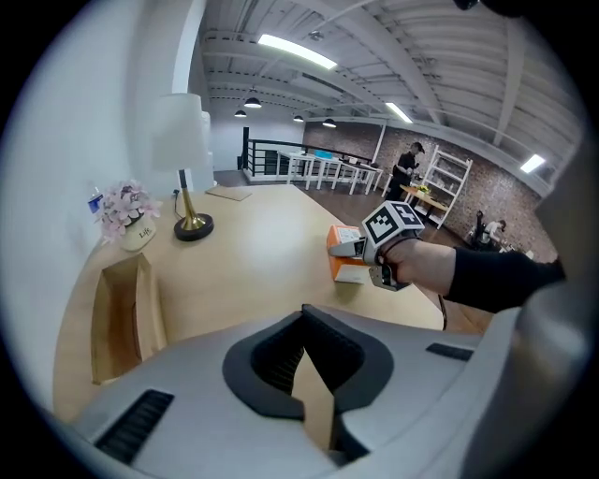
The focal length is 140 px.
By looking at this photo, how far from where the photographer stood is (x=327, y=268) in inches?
14.04

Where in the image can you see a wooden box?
(117,309)

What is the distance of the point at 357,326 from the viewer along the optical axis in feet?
0.238

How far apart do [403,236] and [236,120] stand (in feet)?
20.256

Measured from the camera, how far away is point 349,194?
11.532ft

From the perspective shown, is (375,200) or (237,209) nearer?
(237,209)

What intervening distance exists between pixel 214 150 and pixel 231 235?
5450mm

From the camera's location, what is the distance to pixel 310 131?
5.729 meters

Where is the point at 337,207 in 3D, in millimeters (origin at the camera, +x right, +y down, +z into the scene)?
(708, -622, 2683)

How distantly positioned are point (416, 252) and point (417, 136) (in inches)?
224.74

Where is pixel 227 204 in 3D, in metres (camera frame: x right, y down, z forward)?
(-0.308, -0.145, 0.546)

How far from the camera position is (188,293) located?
0.235 meters

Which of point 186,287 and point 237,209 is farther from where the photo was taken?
point 237,209

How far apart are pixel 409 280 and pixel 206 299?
376mm

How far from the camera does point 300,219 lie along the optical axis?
536mm

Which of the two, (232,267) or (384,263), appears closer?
(384,263)

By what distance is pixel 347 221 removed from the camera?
2.298 metres

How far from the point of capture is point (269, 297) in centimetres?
27.2
